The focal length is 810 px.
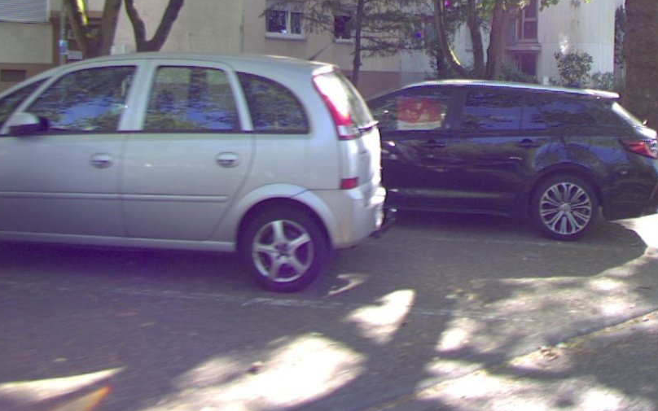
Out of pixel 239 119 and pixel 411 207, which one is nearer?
pixel 239 119

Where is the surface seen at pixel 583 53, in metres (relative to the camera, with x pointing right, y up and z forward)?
(11.91, 6.79, 36.77)

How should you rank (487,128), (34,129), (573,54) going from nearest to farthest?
(34,129) → (487,128) → (573,54)

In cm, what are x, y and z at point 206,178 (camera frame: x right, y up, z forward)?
(-85, 19, 567)

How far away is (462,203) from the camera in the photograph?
25.9ft

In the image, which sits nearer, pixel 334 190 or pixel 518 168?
pixel 334 190

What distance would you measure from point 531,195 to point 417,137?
1.24m

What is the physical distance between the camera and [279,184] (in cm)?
563

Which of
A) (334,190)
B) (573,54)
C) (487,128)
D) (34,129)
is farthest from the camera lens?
(573,54)

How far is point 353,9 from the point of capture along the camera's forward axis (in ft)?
102

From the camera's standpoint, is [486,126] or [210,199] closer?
[210,199]

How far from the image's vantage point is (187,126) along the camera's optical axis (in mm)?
6370

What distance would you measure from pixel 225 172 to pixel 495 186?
309cm

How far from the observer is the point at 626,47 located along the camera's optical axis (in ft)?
34.8

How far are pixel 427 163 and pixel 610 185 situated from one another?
1716mm

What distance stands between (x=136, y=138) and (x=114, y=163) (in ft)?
0.75

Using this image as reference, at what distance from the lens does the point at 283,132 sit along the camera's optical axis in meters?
5.63

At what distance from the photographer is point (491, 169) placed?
772 centimetres

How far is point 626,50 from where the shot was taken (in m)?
10.6

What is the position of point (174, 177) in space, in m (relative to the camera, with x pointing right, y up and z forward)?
(-1.07, 0.20, 5.69)

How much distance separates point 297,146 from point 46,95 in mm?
1900

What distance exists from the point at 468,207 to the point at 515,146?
719 mm

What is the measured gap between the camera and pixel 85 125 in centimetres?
617
